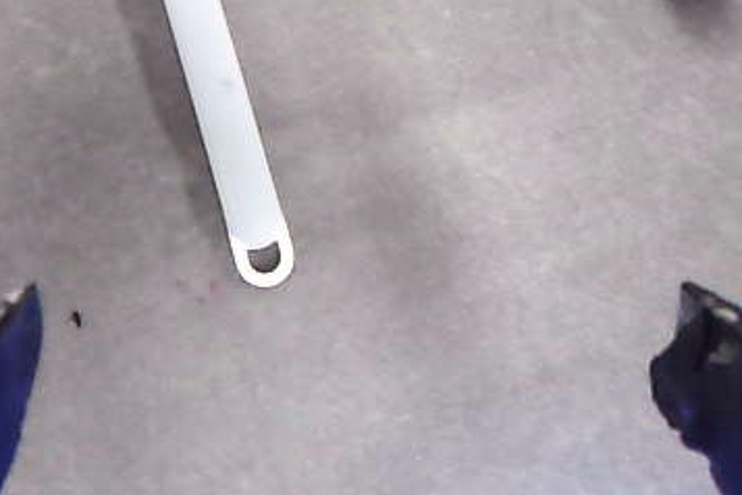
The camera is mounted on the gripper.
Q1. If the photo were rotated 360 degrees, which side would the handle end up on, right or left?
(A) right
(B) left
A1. B

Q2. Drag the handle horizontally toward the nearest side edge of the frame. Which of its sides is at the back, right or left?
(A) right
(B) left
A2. A

